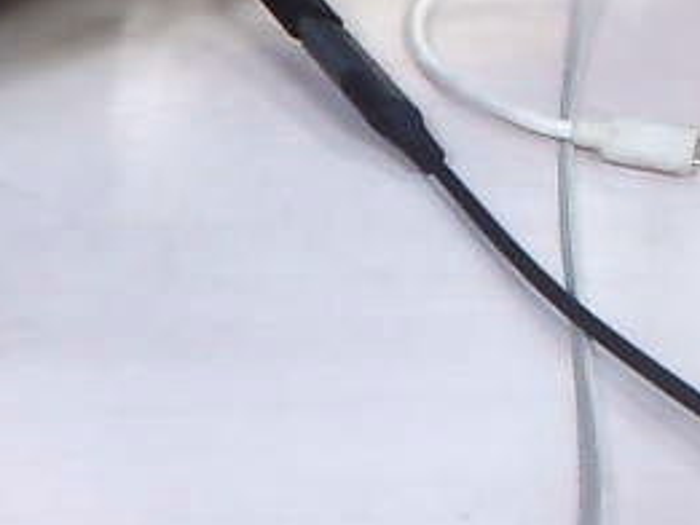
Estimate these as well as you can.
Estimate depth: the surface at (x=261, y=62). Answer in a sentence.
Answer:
In this image, the depth of the surface at (x=261, y=62) is roughly 359 mm.
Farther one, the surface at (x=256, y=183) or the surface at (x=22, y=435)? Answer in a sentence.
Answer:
When the surface at (x=256, y=183) and the surface at (x=22, y=435) are compared by camera distance, the farther is the surface at (x=256, y=183).
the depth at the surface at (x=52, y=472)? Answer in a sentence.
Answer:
The distance from the camera to the surface at (x=52, y=472) is 254 mm.
